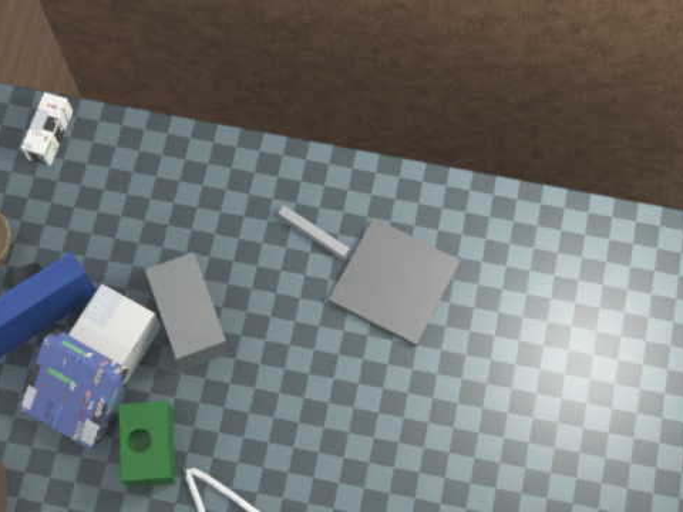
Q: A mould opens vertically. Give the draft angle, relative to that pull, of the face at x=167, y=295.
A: around 90°
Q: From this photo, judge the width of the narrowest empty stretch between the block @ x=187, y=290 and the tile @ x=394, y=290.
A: around 10cm
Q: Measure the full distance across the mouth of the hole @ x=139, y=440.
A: around 2cm
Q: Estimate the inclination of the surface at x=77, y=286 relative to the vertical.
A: around 1°
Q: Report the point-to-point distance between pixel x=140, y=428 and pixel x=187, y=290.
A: around 12cm
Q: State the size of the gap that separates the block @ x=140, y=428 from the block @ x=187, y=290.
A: around 3cm
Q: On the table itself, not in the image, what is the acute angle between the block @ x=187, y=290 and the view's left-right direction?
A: around 69°
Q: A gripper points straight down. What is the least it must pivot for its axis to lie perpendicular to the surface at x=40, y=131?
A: around 0°
